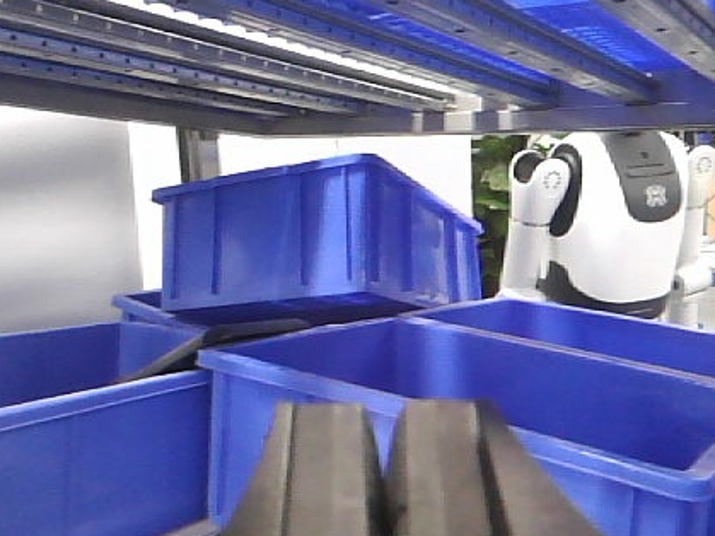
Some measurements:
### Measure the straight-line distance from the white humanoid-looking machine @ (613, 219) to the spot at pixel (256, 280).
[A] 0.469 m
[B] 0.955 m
B

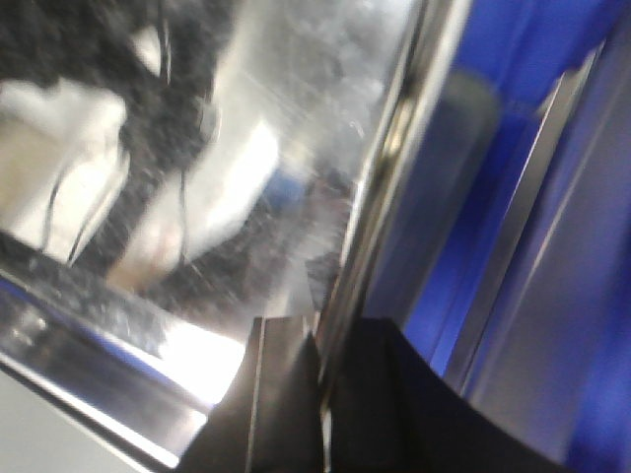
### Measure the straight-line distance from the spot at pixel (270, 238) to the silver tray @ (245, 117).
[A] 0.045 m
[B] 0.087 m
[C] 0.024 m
A

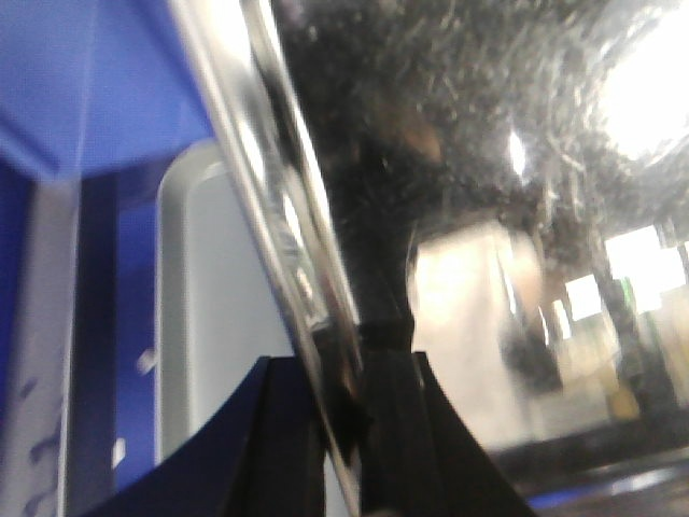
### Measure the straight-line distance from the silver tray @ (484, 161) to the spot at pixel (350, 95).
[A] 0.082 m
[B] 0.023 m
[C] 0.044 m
C

